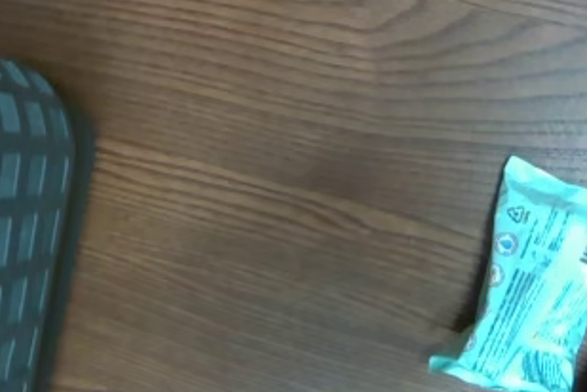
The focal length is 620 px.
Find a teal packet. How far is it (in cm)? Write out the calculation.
Pixel: (570, 238)
Edges: (492, 389), (584, 189)
Apparent span = √((584 - 492)² + (389 - 189)²) = 220 px
True span ≈ 12.1 cm
Depth = focal length · true span / apparent span = 620 · 12.1 / 220 = 34.1 cm
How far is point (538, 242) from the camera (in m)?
0.330
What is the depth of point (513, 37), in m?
0.344
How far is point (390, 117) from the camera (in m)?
0.361
